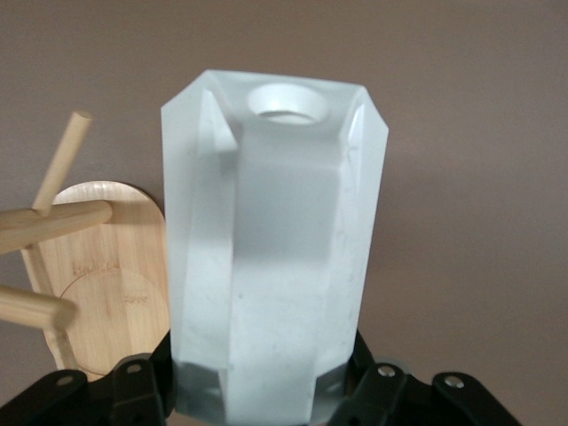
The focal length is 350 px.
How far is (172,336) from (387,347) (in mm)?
373

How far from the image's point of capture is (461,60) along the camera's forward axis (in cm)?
41.5

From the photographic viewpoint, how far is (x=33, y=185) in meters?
0.35

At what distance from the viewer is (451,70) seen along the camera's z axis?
414 mm

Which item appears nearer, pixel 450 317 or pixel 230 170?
pixel 230 170

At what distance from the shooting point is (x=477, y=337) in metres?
0.46

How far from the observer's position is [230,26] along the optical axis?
1.206 feet

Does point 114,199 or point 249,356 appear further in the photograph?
point 114,199

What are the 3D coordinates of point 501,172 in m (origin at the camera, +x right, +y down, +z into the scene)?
(0.276, -0.057, 0.439)

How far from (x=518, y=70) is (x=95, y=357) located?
603 millimetres

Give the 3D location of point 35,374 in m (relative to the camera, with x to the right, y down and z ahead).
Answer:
(-0.270, 0.170, 0.368)

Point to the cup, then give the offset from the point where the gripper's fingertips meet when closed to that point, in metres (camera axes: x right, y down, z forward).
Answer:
(274, 256), offset (0.007, -0.051, -0.064)

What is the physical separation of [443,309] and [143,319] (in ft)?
1.20

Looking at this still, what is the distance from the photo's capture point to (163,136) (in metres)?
0.12

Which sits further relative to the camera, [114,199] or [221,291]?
[114,199]

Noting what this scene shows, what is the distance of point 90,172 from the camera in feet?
1.17

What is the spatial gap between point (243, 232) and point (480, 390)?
0.273ft

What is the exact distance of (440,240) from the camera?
433mm
